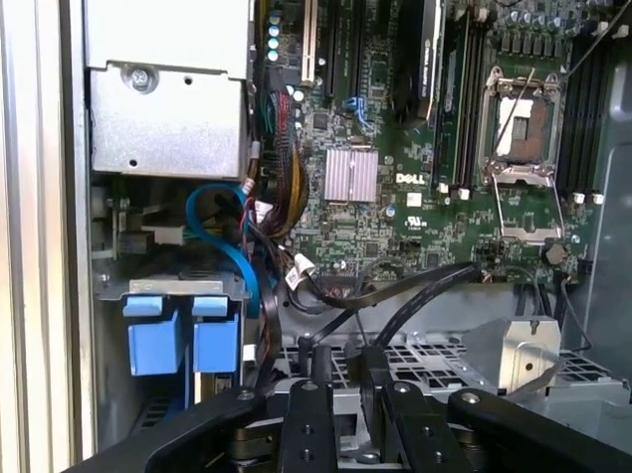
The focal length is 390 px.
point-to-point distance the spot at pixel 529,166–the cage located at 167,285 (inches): 13
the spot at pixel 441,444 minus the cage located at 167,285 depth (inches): -4
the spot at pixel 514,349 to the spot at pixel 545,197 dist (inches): 6
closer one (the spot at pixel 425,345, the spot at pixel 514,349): spot at pixel 514,349
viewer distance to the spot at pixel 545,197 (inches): 14
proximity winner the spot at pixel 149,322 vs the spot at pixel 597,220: spot at pixel 149,322
